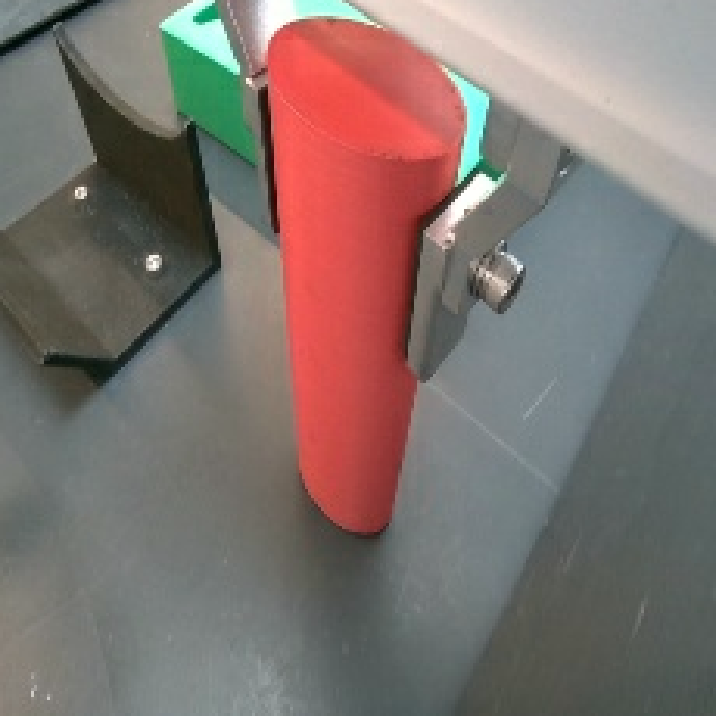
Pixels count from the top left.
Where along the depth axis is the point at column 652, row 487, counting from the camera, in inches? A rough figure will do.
About 8in from the camera.
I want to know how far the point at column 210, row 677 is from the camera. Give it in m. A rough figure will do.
0.19m, roughly.
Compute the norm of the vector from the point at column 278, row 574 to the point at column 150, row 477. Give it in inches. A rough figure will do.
approx 3in
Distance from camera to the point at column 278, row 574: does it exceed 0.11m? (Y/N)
Y.
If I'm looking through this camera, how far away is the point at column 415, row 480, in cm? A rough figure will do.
23cm or so.
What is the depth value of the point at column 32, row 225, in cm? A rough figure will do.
Depth: 29cm.
